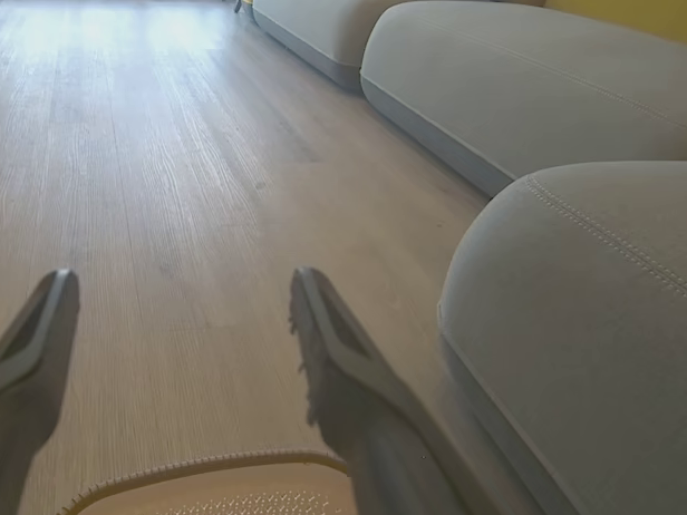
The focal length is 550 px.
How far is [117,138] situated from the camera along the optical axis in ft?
4.358

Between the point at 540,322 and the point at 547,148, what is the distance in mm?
625

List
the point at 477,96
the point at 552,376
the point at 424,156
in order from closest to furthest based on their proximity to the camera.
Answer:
the point at 552,376
the point at 477,96
the point at 424,156

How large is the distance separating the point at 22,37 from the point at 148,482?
7.252 ft

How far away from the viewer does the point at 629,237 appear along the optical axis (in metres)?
0.565

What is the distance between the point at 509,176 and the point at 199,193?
64.9 cm

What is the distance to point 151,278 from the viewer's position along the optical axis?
893mm

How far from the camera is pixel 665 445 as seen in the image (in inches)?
19.84

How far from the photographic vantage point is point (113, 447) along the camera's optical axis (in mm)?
621

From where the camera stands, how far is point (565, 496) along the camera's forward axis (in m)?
0.600

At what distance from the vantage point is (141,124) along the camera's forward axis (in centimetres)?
143.0

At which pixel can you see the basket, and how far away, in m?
(204, 493), 0.480 m

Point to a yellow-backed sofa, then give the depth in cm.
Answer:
(550, 47), 122.1 cm

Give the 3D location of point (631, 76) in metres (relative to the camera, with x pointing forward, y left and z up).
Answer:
(1.076, -0.492, 0.320)

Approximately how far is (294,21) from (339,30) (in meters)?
0.403

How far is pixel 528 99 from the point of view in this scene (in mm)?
1179

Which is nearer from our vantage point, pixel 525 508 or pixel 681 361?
pixel 681 361

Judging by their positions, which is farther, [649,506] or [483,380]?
[483,380]

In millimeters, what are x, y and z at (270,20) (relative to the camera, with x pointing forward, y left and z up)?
(2386, 315, 1059)
